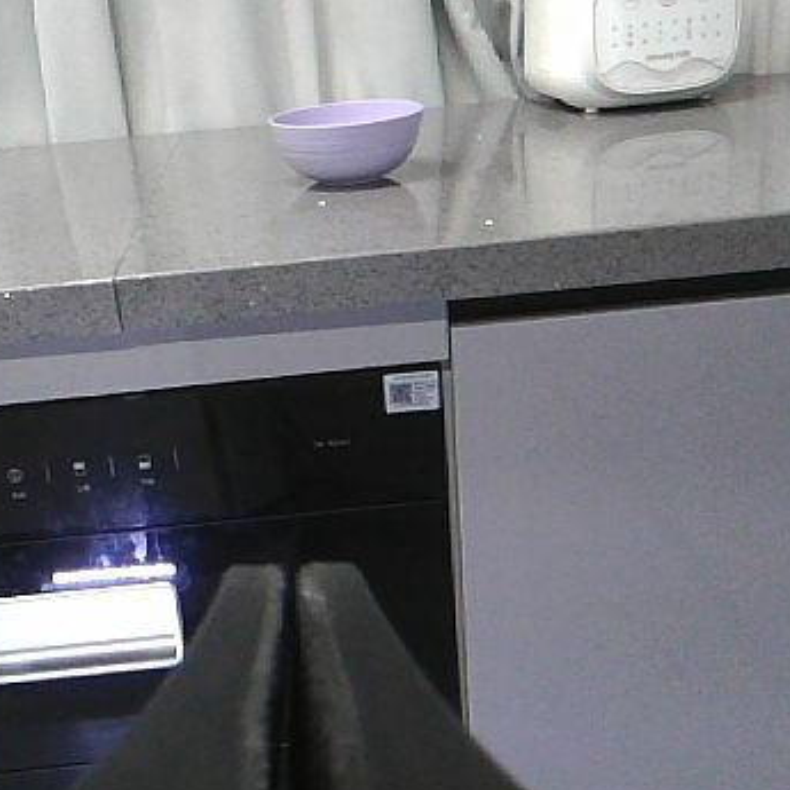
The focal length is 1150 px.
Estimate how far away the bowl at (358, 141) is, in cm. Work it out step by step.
Actual size ≈ 11.3 cm
Opposite edges: (281, 150), (415, 135)
Apparent size = √((415 - 281)² + (150 - 135)²) = 135 px
Depth = focal length × actual size / apparent size = 1150 × 11.3 / 135 = 96.3 cm
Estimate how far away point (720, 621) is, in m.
0.902
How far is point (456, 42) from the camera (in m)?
1.376
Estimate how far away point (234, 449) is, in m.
0.846
